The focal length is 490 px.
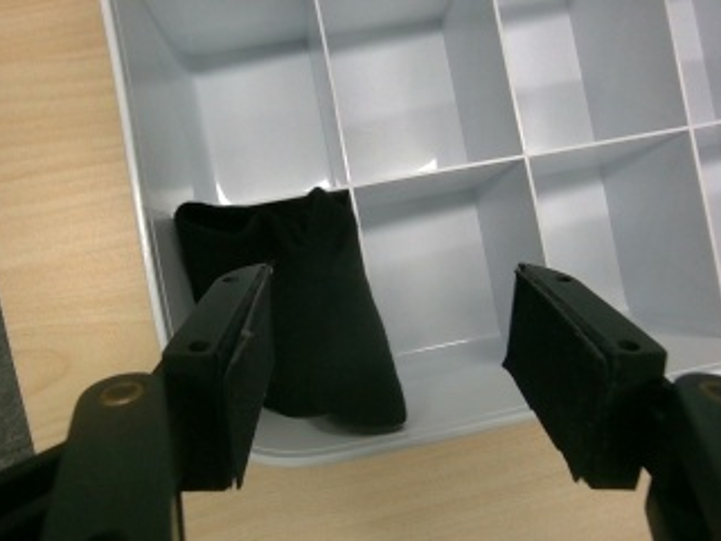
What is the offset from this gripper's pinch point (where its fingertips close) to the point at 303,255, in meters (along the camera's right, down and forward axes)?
(-0.024, -0.012, 0.041)

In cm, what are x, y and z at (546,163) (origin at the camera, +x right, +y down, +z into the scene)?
(7.3, -4.2, 19.4)

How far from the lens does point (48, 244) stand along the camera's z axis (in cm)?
20.7

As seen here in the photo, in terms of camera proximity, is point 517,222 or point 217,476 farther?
point 517,222

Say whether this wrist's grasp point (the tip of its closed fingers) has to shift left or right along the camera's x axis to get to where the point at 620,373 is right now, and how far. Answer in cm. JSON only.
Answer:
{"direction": "right", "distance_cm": 3.1}

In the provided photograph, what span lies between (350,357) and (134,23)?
0.427ft

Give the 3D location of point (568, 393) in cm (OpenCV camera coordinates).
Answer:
(3.5, 2.0, 8.2)

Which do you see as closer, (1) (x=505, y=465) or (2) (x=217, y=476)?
(2) (x=217, y=476)

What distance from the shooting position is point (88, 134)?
210mm

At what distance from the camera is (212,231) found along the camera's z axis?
0.150 meters

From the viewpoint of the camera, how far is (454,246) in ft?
0.736

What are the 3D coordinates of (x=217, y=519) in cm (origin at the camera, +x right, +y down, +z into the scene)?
(-6.4, 11.1, 21.5)

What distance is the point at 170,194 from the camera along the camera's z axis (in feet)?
0.520

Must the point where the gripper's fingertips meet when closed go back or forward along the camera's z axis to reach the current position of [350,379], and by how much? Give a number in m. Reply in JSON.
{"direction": "forward", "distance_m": 0.039}

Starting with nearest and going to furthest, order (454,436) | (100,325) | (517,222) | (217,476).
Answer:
(217,476) → (454,436) → (517,222) → (100,325)

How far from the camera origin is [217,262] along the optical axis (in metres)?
0.154

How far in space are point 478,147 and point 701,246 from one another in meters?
0.091

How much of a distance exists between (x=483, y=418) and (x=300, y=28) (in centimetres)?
16.8

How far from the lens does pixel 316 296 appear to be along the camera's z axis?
0.159 m

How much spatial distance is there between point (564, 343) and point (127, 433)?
68 mm

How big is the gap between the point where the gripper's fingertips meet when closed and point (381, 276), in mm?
107

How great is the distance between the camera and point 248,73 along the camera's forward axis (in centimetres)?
21.6

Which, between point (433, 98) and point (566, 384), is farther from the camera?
point (433, 98)

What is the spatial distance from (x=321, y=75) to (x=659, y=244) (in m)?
0.154

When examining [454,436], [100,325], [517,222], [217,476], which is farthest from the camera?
[100,325]

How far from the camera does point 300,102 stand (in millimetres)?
219

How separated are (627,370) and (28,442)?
1.064 m
